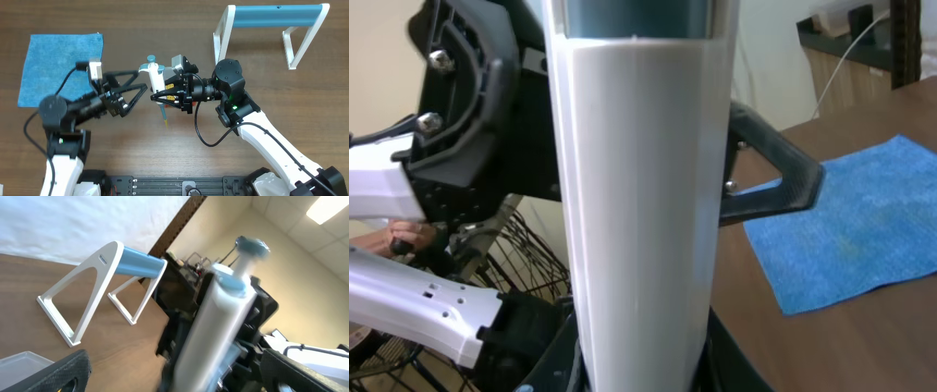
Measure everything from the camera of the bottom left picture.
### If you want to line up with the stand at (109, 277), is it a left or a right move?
Left

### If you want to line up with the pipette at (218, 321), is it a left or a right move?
Right

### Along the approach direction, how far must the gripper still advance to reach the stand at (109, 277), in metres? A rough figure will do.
Around 0.30 metres

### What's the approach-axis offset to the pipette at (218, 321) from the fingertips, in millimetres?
Around 22 millimetres

